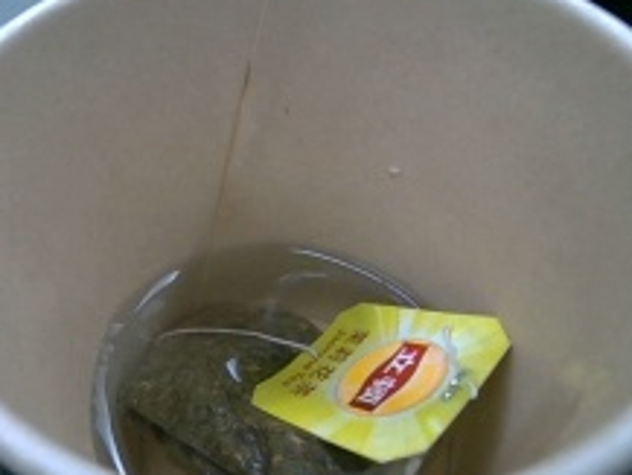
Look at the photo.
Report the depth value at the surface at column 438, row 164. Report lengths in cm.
about 10.8 centimetres
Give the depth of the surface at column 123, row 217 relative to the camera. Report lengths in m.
about 0.107 metres
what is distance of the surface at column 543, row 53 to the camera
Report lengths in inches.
about 3.4 inches
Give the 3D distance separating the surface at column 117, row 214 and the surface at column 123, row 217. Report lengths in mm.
about 3 millimetres
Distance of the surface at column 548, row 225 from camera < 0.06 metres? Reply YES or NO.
NO
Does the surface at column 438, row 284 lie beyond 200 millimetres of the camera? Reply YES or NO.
NO
